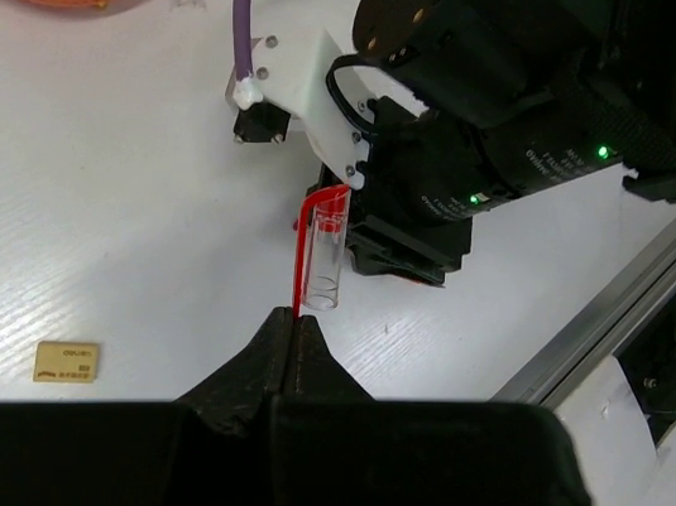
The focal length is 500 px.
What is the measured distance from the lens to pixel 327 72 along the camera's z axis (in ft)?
0.751

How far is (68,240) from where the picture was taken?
0.960ft

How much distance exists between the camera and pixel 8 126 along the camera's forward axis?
28.3cm

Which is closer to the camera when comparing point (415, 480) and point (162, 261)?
point (415, 480)

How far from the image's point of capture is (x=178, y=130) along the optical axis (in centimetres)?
32.8

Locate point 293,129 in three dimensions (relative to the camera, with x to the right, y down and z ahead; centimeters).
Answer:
(-2.1, -5.9, 23.8)

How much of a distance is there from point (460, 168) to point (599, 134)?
0.063 metres

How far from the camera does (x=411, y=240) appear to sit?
26.2 centimetres

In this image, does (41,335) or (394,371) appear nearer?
(41,335)

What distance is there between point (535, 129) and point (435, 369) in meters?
0.254

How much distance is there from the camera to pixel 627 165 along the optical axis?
0.182m

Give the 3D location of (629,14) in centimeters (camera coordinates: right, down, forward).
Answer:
(9.1, -7.5, 16.0)

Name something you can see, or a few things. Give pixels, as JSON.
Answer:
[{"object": "clear red-clipped cap", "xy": [325, 256]}]

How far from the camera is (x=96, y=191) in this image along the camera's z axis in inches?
11.89

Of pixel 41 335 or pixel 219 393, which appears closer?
pixel 219 393

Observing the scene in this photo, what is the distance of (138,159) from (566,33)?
0.255 m

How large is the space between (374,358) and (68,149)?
0.255m

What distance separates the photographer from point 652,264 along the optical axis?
543mm
